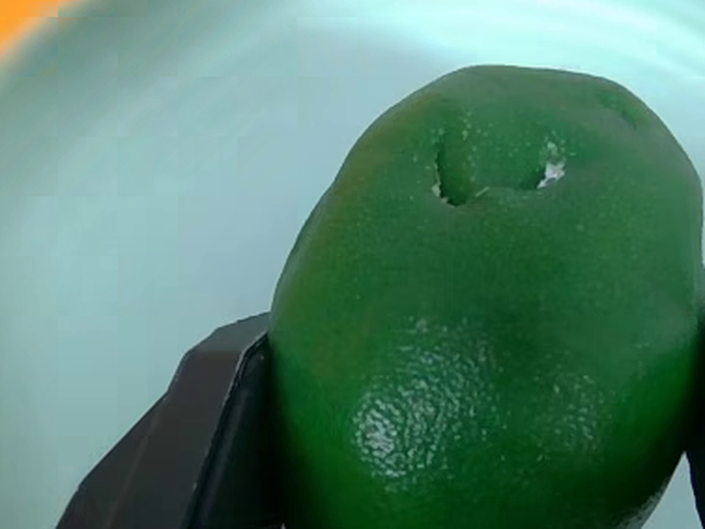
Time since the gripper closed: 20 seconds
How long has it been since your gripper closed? It has been 20 seconds since my gripper closed.
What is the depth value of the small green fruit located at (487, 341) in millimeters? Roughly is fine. About 68 millimeters.
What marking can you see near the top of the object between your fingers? A curved cut or dent
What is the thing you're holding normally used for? It is normally used as food, such as for eating or juicing.
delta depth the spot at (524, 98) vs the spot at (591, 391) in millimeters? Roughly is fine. About 21 millimeters.
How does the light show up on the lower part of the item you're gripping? As shiny, speckled highlights
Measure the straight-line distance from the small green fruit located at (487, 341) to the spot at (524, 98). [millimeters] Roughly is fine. About 35 millimeters.
